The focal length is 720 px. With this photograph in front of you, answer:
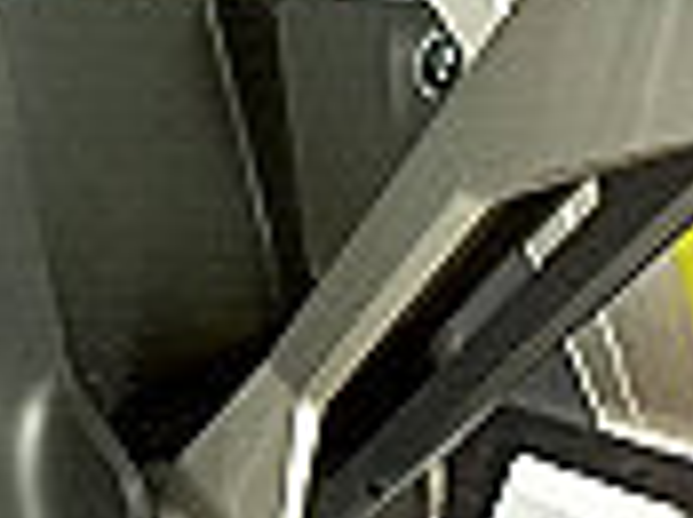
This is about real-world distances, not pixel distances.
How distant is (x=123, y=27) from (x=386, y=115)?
21.4 cm

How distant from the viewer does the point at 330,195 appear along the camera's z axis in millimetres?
501

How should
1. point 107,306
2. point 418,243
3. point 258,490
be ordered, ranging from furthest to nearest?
point 107,306
point 258,490
point 418,243

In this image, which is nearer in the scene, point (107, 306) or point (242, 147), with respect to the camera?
point (107, 306)

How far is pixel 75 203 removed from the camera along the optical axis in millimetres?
373

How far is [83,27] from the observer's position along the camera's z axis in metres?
0.39

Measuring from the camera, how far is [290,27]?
46.1 cm

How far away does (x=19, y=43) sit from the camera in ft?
1.18

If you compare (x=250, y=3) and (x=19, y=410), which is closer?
(x=19, y=410)

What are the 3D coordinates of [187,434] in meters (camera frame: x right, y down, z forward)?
(-0.090, 0.099, 0.391)

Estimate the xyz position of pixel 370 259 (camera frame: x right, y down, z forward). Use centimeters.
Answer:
(0.8, 0.0, 25.7)

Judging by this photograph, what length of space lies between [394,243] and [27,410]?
0.623 ft

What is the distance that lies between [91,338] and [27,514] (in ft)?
0.33

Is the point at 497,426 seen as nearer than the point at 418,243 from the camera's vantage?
No

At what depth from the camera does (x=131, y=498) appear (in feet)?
1.02

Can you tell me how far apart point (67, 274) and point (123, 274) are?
36 millimetres

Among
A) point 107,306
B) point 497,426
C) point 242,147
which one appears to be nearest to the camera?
point 107,306

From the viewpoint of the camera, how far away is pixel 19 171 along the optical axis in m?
0.31

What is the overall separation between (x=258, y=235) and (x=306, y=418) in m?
0.21

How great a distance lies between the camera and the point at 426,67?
579mm

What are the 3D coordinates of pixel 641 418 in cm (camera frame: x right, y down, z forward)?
(82.1, 45.5, 216.9)

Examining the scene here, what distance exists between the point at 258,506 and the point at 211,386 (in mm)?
150

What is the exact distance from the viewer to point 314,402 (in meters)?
0.29
